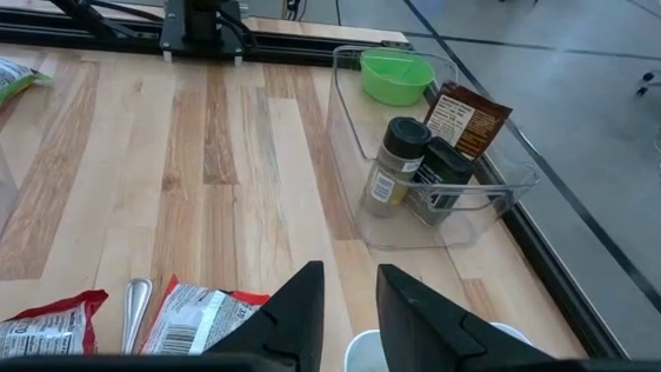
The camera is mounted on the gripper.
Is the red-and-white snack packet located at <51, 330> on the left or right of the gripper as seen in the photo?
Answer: Going by the photo, left.
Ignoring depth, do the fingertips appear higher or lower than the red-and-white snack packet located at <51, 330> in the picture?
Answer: The fingertips are higher in the picture.
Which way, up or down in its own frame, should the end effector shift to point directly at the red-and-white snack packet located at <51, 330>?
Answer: You'd move down.
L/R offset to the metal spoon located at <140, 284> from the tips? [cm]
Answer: I'd say 16.6 centimeters to the left.
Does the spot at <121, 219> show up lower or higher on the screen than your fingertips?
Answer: The spot at <121, 219> is higher in the image.
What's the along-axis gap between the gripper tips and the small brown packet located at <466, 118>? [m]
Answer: 0.347 meters from the fingertips.
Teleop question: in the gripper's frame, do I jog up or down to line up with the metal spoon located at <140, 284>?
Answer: It's down.
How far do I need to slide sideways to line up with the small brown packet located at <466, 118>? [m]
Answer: 0.158 meters to the right or so.
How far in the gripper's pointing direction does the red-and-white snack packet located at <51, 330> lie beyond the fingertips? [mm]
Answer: 106 millimeters along the approach axis.
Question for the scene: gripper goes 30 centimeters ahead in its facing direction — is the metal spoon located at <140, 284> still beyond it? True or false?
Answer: False
